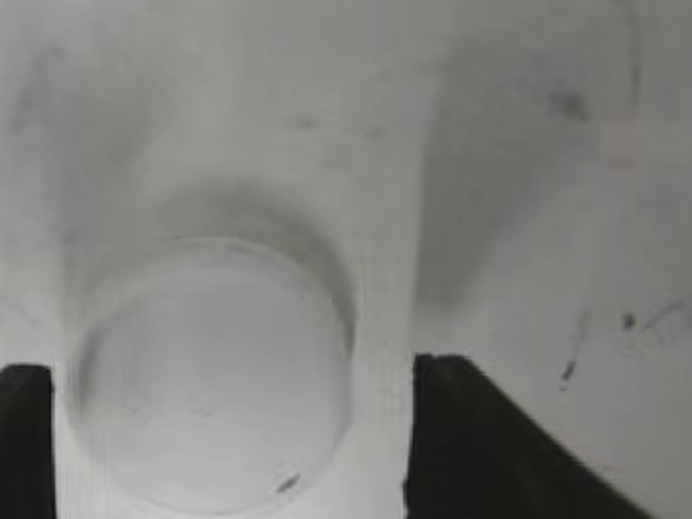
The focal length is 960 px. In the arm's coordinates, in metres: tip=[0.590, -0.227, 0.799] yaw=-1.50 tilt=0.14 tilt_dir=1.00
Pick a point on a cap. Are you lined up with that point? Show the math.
Cap: at (209, 374)
Going straight down, the gripper lands at: (238, 401)
Gap right in the picture ≈ -0.004 m
Gap up in the picture ≈ 0.004 m
Picture right, in the arm's axes = (cos(yaw), sin(yaw)) = (cos(-1.50), sin(-1.50)) = (0.071, -0.997)
Picture up, in the arm's axes = (-sin(yaw), cos(yaw)) = (0.997, 0.071)
Move = gap right * picture right + gap up * picture up = -0.004 * (0.071, -0.997) + 0.004 * (0.997, 0.071) = (0.004, 0.004) m
New position = tip + move = (0.590, -0.227) + (0.004, 0.004) = (0.594, -0.223) m
Length of the move = sqrt(0.004^2 + 0.004^2) = 0.006 m
Lined up (within 0.02 m)? 0.006 < 0.02, so yes
